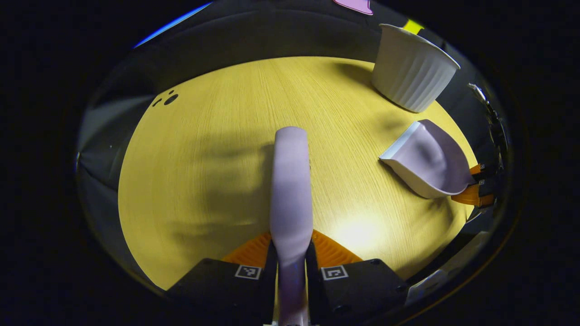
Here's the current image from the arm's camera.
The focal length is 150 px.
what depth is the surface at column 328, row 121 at Approximately 19.9 cm
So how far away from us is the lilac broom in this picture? Approximately 11.0 cm
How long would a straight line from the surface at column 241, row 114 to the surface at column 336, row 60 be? Approximately 37.8 cm
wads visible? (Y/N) N
